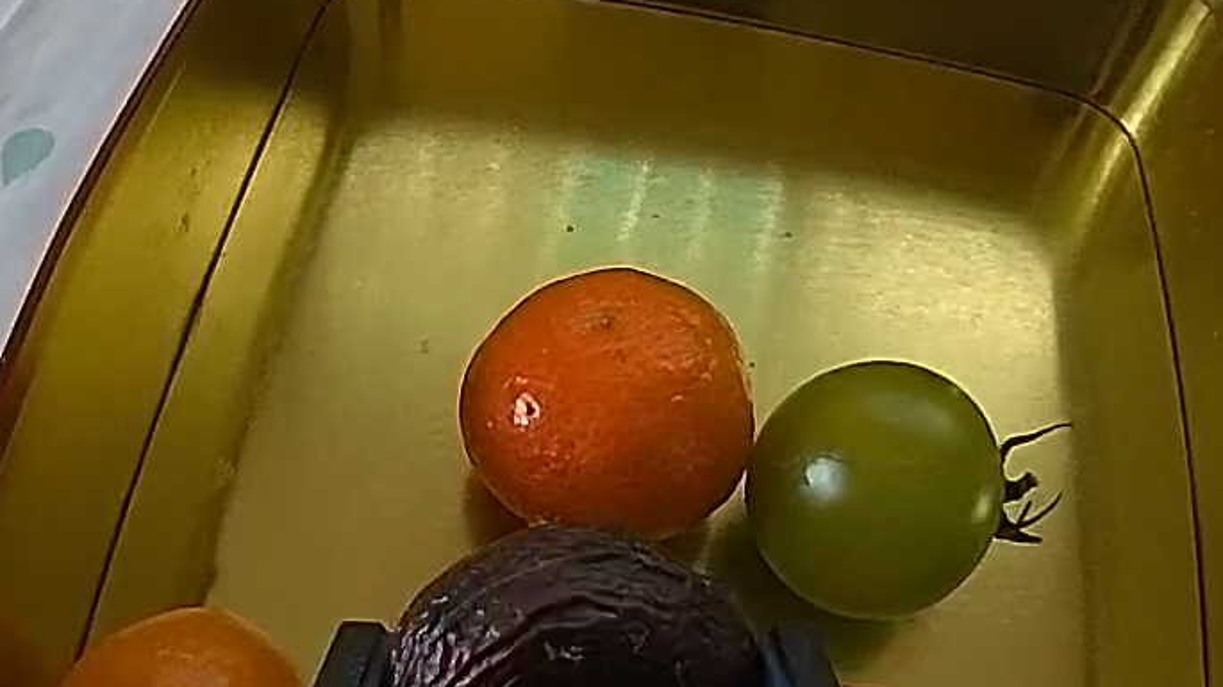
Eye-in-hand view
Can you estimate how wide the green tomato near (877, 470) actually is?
35 millimeters
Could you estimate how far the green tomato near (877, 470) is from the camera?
139 millimeters
